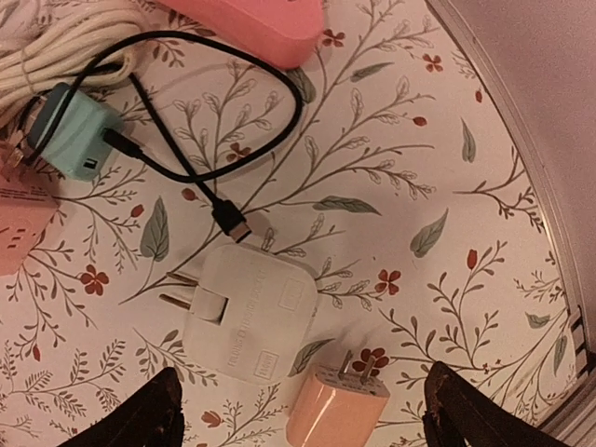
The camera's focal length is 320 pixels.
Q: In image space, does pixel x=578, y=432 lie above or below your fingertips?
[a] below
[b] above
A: a
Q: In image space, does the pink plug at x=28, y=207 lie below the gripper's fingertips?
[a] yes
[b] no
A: b
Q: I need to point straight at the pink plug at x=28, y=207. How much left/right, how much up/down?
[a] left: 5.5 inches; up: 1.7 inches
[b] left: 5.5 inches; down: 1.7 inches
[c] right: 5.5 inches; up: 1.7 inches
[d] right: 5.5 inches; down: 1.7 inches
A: a
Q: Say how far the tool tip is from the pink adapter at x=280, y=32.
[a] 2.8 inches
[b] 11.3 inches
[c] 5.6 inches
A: c
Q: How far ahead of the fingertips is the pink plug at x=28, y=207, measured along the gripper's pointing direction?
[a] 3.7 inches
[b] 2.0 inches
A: b
